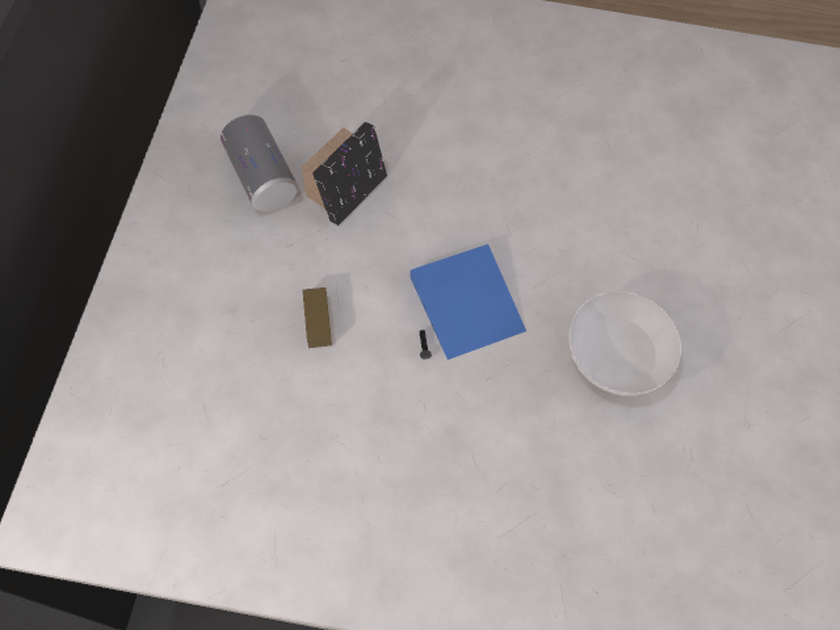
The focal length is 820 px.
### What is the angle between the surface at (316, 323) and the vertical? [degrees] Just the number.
90

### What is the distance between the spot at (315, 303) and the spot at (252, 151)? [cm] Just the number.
23

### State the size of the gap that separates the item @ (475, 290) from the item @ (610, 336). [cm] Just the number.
6

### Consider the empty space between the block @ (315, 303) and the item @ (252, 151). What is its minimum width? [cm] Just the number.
14

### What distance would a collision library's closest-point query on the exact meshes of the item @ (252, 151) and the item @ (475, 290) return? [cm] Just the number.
19

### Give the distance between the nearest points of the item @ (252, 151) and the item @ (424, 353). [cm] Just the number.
25

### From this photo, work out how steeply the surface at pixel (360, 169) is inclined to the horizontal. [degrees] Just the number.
76

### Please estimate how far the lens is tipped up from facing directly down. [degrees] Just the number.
26

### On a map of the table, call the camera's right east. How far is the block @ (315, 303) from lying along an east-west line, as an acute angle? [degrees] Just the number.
82

